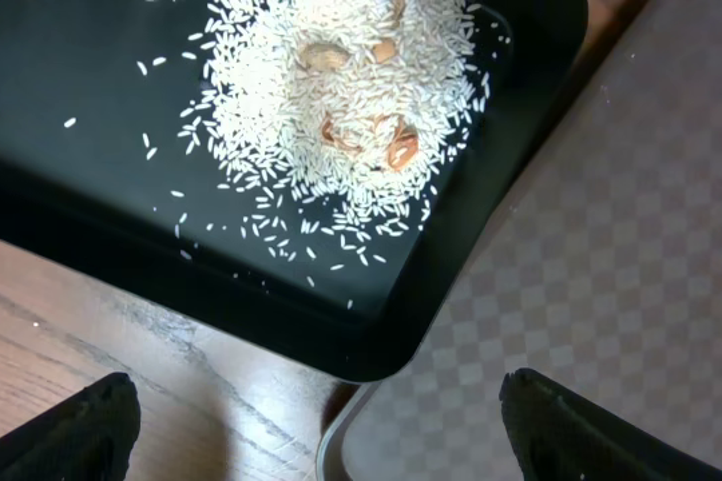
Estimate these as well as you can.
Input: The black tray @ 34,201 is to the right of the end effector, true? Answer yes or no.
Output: No.
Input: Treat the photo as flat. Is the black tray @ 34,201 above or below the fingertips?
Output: Above.
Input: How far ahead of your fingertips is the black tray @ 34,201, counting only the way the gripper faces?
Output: Roughly 12.4 centimetres.
